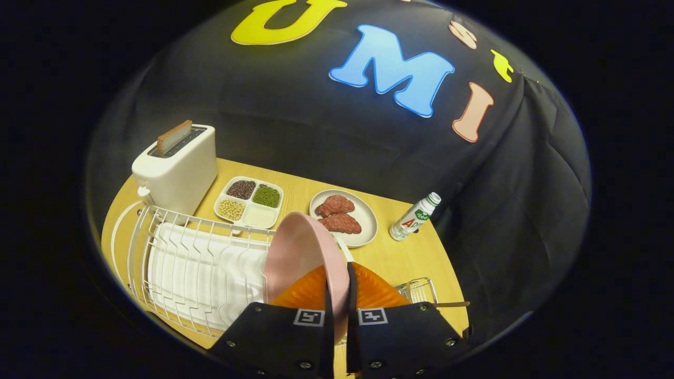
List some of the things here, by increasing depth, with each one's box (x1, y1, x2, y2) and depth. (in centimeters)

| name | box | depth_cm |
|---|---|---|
| white divided plate | [214, 176, 284, 229] | 36.6 |
| white green bottle | [389, 192, 441, 241] | 42.8 |
| raw meat piece | [318, 213, 362, 234] | 45.7 |
| raw meat piece | [315, 195, 355, 217] | 49.8 |
| white divided plate | [309, 190, 378, 247] | 53.3 |

